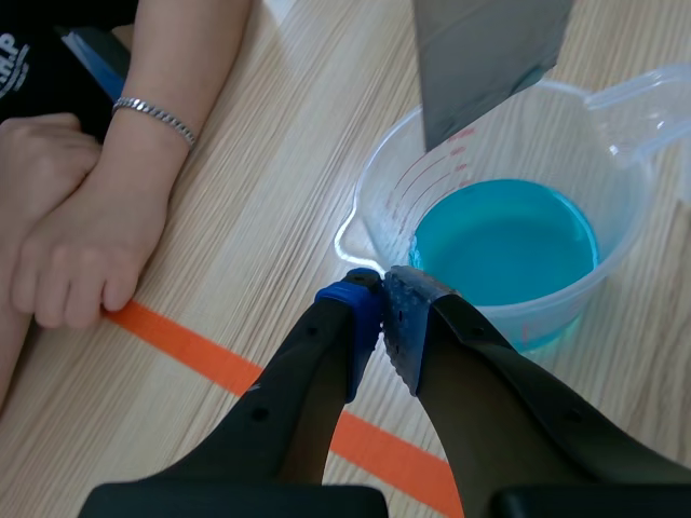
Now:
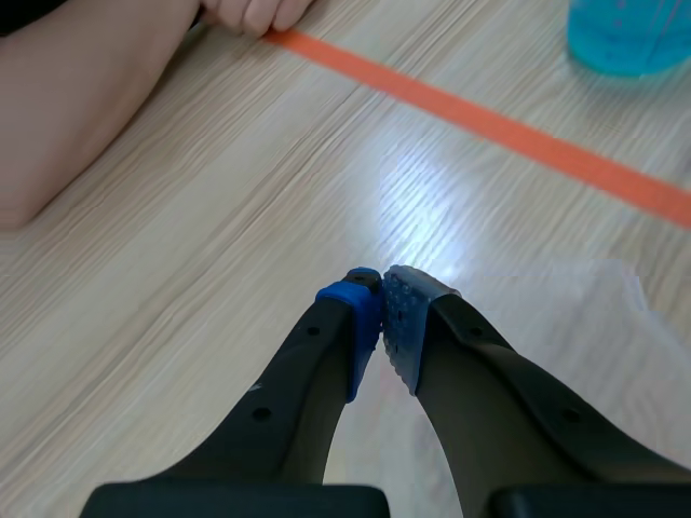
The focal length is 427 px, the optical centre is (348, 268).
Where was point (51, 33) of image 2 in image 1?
out of view
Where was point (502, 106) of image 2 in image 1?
[370, 407]
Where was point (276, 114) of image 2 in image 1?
[126, 442]
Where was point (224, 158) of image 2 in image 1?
out of view
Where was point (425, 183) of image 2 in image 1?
out of view
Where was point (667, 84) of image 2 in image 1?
[558, 349]
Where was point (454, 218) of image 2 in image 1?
out of view
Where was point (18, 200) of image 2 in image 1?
out of view
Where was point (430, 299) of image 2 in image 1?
on the gripper
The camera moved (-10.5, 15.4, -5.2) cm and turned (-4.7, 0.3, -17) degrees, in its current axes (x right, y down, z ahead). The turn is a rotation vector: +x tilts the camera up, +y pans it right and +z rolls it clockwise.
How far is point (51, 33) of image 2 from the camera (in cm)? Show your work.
Same point in image 1: out of view, so can't triangulate
Depth ~ 29.3 cm
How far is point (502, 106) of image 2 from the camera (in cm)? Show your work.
Same point in image 1: (370, 407)
Lens distortion: small
With the camera's turn undone = (370, 407) rotated by (4.7, -0.3, 17) degrees = (332, 370)
Shift in y = 370 - 106 = 264 px
Pixels from centre = 370 - 268 = 102 px
Depth = (focal length * move down - pixels from centre * move ahead) / shift = (427 * 15.4 - 102 * (-5.2)) / 264 = (6575.8 - (-530.4)) / 264 = 7106.2 / 264 = 26.9 cm
